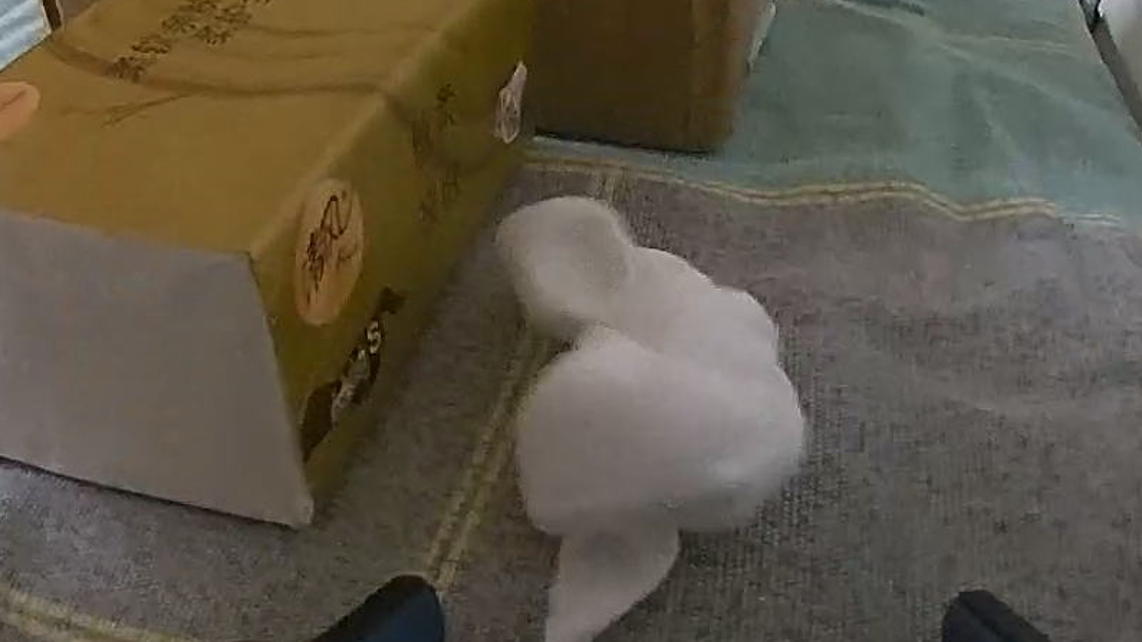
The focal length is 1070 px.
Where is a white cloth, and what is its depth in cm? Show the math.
Location: (664, 427)
Endpoints: (518, 445), (803, 424)
Size in the image = √((803 - 518)² + (445 - 424)²) = 286 px
True size ≈ 4.2 cm
Depth = focal length · true size / size in the image = 1070 · 4.2 / 286 = 15.7 cm
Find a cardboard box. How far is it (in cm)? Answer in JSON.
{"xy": [170, 259], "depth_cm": 13.9}
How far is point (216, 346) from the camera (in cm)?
14.6
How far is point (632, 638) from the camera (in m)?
0.16
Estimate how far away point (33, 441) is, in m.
0.17
